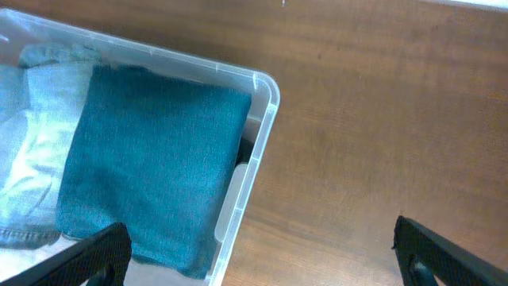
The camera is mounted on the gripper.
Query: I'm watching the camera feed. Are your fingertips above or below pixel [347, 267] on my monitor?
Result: Above.
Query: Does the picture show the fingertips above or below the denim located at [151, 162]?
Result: Below.
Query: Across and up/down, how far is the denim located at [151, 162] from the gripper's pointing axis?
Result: Left: 0.116 m and down: 0.072 m.
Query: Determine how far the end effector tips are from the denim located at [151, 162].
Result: ~0.231 m.
